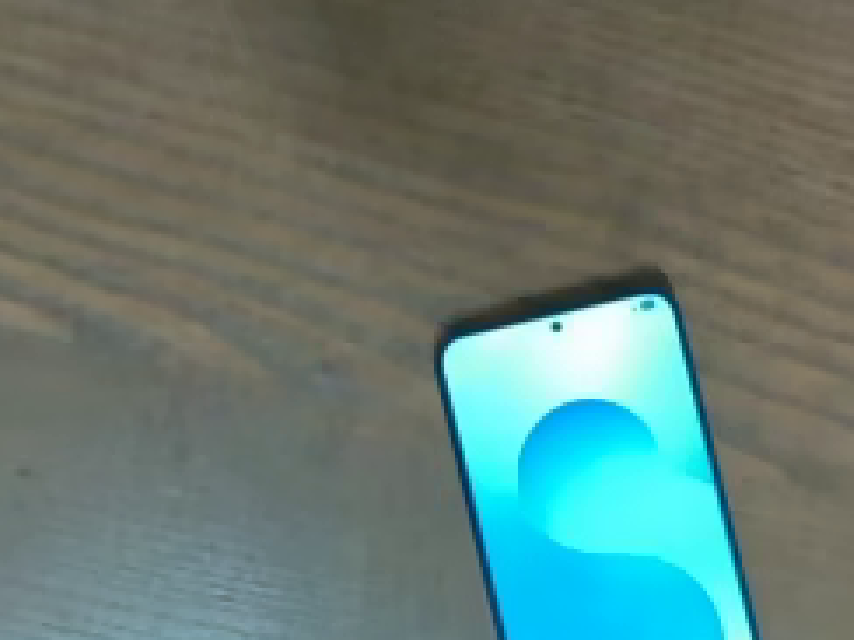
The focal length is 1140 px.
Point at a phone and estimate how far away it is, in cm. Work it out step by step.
Location: (568, 386)
Edges: (492, 594), (734, 537)
Apparent size = √((734 − 492)² + (594 − 537)²) = 249 px
Real size ≈ 7.4 cm
Depth = focal length × real size ÷ apparent size = 1140 × 7.4 ÷ 249 = 33.9 cm
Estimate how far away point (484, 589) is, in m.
0.34
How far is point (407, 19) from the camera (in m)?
0.35
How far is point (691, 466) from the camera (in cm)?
33.6
